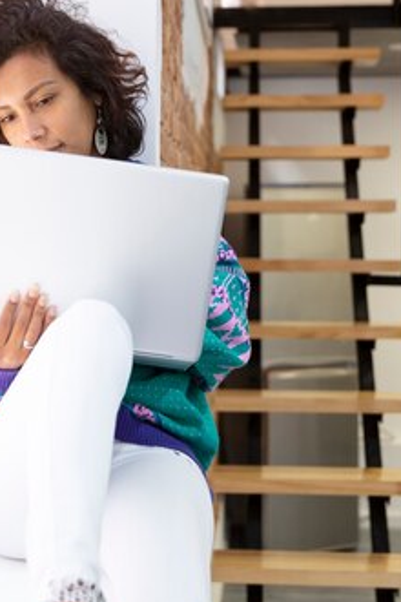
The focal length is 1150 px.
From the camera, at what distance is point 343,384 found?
17.8ft

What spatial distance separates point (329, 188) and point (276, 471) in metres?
2.87

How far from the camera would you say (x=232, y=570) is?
288 cm

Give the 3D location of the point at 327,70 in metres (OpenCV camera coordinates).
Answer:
(0.61, -1.11, 5.58)

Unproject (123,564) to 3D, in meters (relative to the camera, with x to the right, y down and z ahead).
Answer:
(-0.09, 0.30, 1.31)

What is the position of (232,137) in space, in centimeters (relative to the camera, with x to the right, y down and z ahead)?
(16, -81, 572)

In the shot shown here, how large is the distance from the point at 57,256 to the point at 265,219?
4.30m

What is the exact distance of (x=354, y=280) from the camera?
12.7 ft

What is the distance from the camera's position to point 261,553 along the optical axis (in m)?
3.03

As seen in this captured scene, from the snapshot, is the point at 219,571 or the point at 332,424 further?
the point at 332,424

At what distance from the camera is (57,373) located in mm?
1205

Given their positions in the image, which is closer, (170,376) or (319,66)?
(170,376)

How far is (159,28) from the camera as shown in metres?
1.93

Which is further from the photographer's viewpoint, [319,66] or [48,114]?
[319,66]

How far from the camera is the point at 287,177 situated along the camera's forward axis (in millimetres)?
5809

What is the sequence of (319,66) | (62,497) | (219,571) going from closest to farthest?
(62,497)
(219,571)
(319,66)

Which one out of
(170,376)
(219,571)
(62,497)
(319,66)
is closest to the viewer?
(62,497)

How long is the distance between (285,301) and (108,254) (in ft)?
13.9

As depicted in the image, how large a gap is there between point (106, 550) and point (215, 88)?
136 inches

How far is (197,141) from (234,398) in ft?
2.48

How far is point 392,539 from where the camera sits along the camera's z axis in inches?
218

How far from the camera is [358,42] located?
16.3 ft

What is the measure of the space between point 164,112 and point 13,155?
0.81 metres
